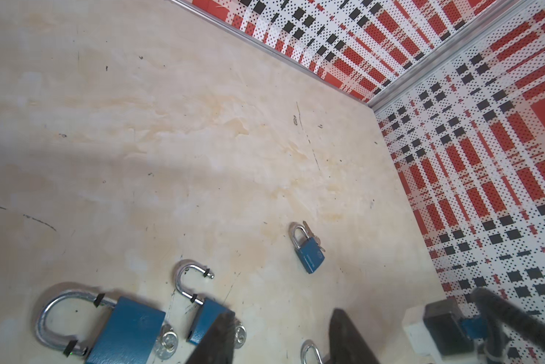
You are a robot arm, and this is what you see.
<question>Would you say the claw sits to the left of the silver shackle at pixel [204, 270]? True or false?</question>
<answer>False</answer>
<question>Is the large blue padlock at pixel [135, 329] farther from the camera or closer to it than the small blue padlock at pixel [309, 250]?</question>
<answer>Closer</answer>
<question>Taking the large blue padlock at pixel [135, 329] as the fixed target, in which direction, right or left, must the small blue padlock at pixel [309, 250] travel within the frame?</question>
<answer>Left</answer>
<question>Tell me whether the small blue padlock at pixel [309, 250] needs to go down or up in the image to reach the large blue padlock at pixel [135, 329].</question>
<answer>Down</answer>
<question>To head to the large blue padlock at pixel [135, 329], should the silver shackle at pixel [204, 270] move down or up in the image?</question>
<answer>Down</answer>
